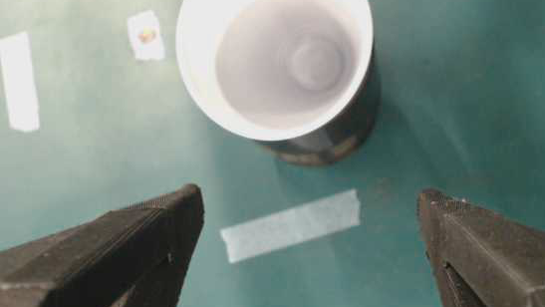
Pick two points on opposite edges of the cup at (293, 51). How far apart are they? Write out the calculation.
Actual span ≈ 8.0 cm
Endpoints: (176, 51), (373, 51)
Span in pixels = 373 - 176 = 197 px
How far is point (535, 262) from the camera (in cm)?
9.7
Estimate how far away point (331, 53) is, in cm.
32.4
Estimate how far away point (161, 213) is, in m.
0.127
